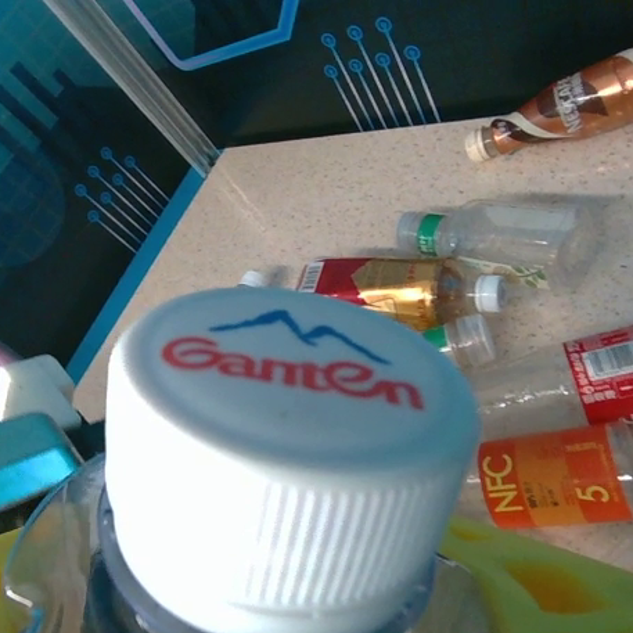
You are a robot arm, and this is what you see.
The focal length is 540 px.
**Question:** Hey, which is nearer the camera, the bottle at x=539, y=245 or the blue-topped white cap?
A) the blue-topped white cap B) the bottle
**Answer:** A

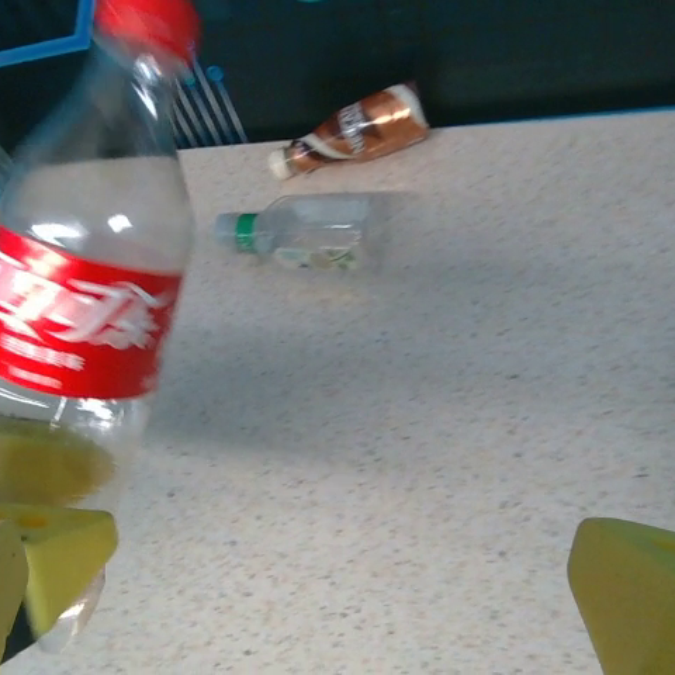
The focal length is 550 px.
**Question:** Hey, which is nearer the camera, the red-and-tan labelled bottle or the red label?
A) the red label B) the red-and-tan labelled bottle
**Answer:** A

